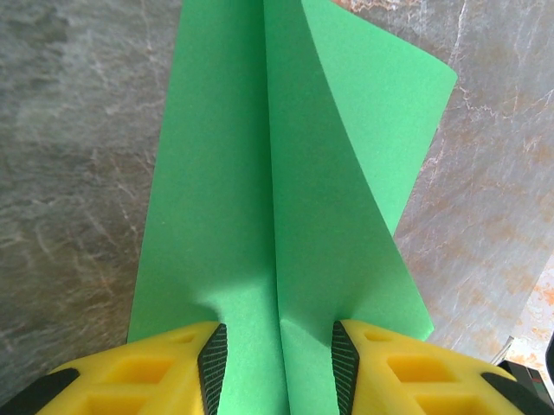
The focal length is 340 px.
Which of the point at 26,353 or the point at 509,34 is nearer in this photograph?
the point at 26,353

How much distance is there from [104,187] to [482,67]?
0.471 feet

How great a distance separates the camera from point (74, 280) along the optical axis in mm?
62

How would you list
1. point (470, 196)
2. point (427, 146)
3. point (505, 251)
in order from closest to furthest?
point (427, 146) < point (470, 196) < point (505, 251)

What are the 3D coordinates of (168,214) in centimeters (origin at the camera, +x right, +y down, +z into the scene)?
(-2.1, 0.1, 6.9)

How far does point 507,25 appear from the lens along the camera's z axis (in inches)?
5.20

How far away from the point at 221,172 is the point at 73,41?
0.034 metres

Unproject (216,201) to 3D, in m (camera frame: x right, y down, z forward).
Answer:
(-0.012, -0.002, 0.075)

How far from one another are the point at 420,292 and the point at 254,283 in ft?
0.427

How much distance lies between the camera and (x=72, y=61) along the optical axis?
50mm

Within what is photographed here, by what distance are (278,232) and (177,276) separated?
0.090ft

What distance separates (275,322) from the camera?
10.4cm

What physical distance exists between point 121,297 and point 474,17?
0.138 meters

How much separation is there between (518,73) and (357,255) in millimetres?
140

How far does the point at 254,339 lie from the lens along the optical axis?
0.101 meters

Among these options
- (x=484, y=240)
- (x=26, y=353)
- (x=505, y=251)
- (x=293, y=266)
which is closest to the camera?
(x=26, y=353)

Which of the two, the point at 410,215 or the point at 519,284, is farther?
the point at 519,284

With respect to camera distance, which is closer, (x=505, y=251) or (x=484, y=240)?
(x=484, y=240)

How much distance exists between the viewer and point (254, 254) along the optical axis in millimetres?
88

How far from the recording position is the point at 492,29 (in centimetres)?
12.6

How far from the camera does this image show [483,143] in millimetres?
163

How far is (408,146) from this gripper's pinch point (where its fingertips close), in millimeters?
76

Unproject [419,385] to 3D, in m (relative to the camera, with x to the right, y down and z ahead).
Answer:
(0.026, 0.031, 0.059)

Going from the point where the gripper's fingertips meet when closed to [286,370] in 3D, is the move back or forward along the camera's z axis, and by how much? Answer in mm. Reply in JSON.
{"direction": "forward", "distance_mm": 23}

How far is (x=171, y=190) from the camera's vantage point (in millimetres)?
68

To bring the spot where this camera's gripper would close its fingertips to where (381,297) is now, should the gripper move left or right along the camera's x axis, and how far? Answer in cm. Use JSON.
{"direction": "right", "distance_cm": 2.8}

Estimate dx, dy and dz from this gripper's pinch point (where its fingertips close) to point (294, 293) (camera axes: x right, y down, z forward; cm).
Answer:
(0.5, -1.1, 0.2)
